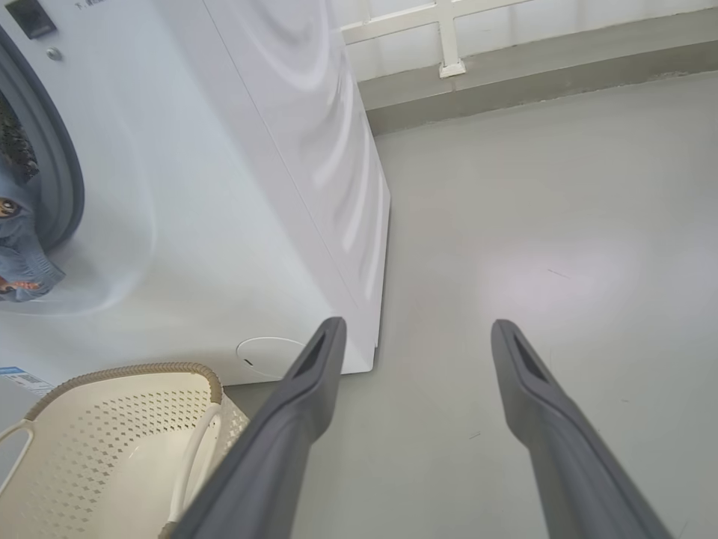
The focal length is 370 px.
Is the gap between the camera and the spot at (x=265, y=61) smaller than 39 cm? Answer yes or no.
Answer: yes
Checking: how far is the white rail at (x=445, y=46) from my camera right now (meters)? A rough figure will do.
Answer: About 0.93 m.
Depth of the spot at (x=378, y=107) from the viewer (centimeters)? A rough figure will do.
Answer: 94 cm or so.
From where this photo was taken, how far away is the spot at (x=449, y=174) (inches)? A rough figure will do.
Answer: The spot at (x=449, y=174) sits about 29 in away.
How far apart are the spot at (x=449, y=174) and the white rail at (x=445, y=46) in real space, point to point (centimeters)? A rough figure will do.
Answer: Best guess: 43 cm.
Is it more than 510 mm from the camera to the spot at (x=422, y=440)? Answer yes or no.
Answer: no
